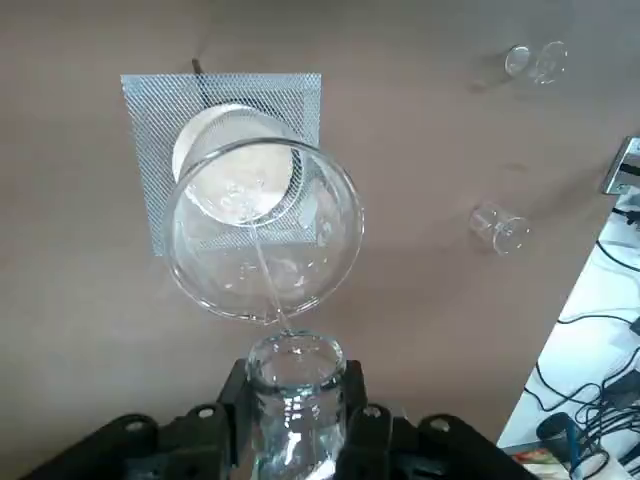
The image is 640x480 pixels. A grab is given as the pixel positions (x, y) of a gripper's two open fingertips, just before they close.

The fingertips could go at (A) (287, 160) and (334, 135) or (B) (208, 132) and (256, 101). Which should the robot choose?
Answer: A

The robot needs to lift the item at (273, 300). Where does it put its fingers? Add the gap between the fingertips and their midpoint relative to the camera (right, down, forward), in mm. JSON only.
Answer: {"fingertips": [[300, 201], [364, 181]], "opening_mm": 37, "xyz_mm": [6, -27, 208]}

